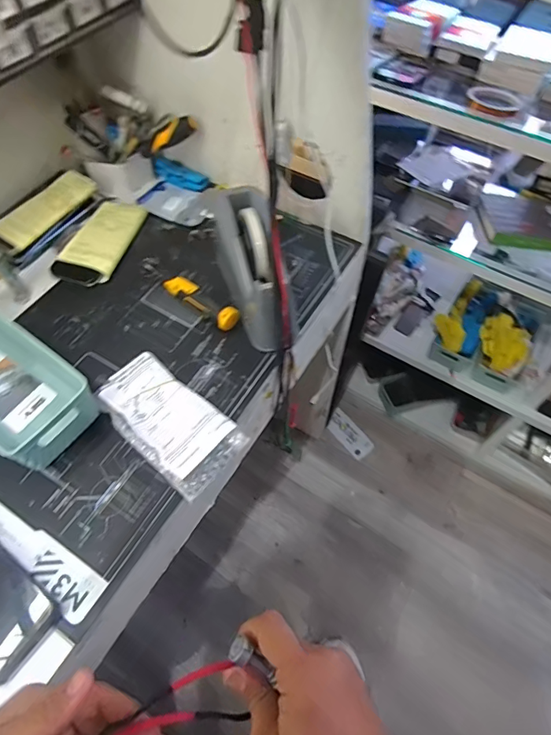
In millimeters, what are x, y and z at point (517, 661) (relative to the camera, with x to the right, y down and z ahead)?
(563, 684, 1068)

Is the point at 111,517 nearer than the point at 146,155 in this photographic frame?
Yes

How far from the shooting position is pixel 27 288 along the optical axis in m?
0.604

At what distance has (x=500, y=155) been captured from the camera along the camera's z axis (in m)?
1.824

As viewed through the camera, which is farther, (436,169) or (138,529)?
(436,169)

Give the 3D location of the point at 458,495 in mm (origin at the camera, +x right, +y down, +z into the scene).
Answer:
(502, 351, 1243)

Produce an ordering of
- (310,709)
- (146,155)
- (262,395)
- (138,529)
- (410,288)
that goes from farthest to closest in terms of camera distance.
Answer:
1. (410,288)
2. (146,155)
3. (262,395)
4. (138,529)
5. (310,709)

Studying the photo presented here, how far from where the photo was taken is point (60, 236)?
0.662 m

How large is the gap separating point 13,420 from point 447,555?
110.2 centimetres

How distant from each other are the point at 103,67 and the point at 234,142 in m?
0.211

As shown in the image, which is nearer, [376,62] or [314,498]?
[376,62]

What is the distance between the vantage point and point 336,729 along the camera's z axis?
27.8cm

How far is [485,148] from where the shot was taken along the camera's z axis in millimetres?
1635

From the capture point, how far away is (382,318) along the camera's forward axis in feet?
3.597

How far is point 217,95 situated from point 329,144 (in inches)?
6.68

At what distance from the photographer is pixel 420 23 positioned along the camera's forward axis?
80.0 centimetres

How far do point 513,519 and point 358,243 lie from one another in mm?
938

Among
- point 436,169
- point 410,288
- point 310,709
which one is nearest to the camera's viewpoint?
point 310,709

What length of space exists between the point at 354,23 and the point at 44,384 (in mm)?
534

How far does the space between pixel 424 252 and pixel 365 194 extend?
0.722m

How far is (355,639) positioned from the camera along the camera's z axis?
1.075 metres

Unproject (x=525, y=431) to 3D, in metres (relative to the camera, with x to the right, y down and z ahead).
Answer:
(0.678, 0.172, 1.230)

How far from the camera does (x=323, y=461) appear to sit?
1275 millimetres
